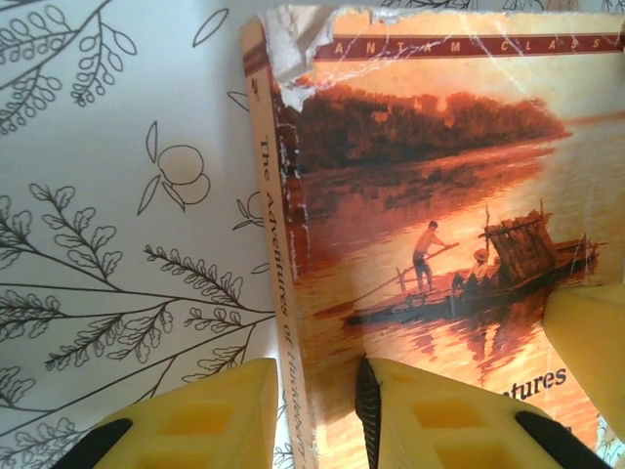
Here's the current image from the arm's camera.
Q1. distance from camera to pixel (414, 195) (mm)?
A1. 87 mm

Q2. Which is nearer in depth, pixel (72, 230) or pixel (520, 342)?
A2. Pixel (72, 230)

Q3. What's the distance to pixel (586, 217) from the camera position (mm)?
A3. 113 mm

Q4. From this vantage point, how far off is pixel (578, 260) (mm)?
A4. 117 mm

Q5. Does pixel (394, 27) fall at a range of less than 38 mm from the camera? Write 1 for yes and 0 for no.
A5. 0

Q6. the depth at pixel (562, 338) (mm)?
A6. 110 mm

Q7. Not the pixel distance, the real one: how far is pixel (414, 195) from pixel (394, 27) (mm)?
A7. 35 mm

